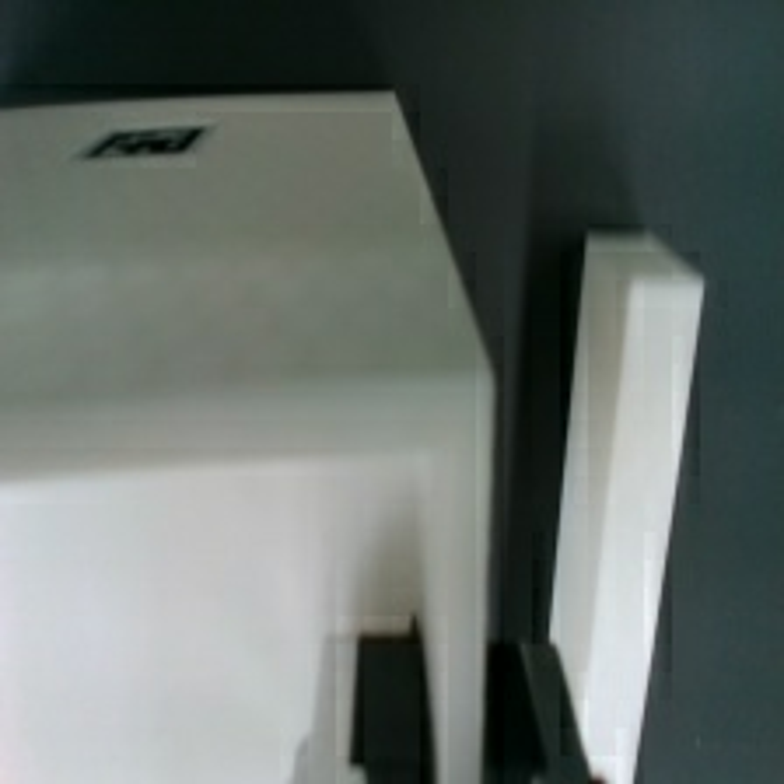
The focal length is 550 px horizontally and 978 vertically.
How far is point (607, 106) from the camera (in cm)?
16.8
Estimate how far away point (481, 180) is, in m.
0.17
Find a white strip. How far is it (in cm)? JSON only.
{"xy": [642, 306], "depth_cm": 15.2}
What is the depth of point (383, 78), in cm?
16.1
